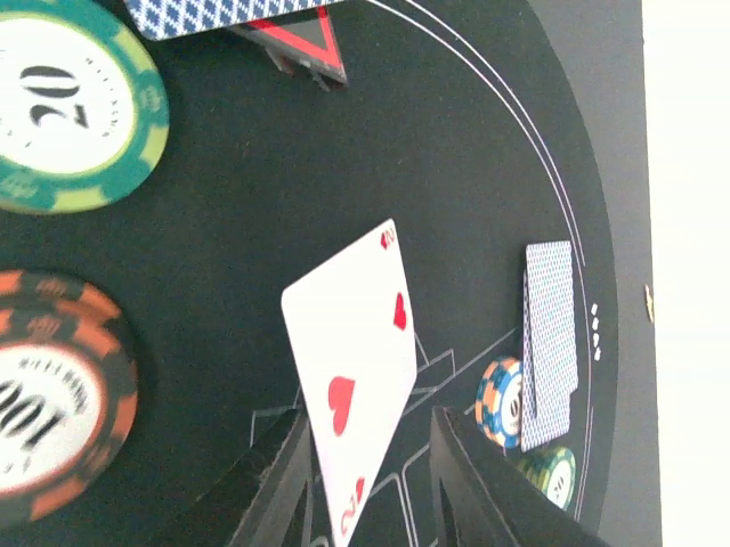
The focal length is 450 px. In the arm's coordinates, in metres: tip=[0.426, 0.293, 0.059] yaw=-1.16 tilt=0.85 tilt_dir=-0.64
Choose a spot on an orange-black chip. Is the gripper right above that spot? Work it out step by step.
Orange-black chip: at (53, 393)
Spot straight below the gripper: (265, 384)
Error right in the picture ≈ -0.052 m
Error up in the picture ≈ 0.012 m, ignoring height (the point only appears below the landing spot because of the viewpoint)
Picture right, in the arm's axes = (cos(yaw), sin(yaw)) = (cos(-1.16), sin(-1.16)) = (0.399, -0.917)
Picture up, in the arm's axes = (-sin(yaw), cos(yaw)) = (0.917, 0.399)
Move = error right × picture right + error up × picture up = -0.052 × (0.399, -0.917) + 0.012 × (0.917, 0.399) = (-0.010, 0.052) m
Goal = tip + move = (0.426, 0.293) + (-0.010, 0.052) = (0.416, 0.345) m
Length of the move = √((-0.010)² + 0.052²) = 0.053 m
Lined up (within 0.02 m)? 0.053 ≥ 0.02, so no
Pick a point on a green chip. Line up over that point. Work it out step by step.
Green chip: at (69, 108)
Spot straight below the gripper: (265, 384)
Error right in the picture ≈ -0.049 m
Error up in the picture ≈ 0.064 m
Picture right, in the arm's axes = (cos(yaw), sin(yaw)) = (cos(-1.16), sin(-1.16)) = (0.399, -0.917)
Picture up, in the arm's axes = (-sin(yaw), cos(yaw)) = (0.917, 0.399)
Move = error right × picture right + error up × picture up = -0.049 × (0.399, -0.917) + 0.064 × (0.917, 0.399) = (0.039, 0.070) m
Goal = tip + move = (0.426, 0.293) + (0.039, 0.070) = (0.465, 0.363) m
Length of the move = √(0.039² + 0.070²) = 0.080 m
Already lined up (within 0.02 m)? 0.080 ≥ 0.02, so no
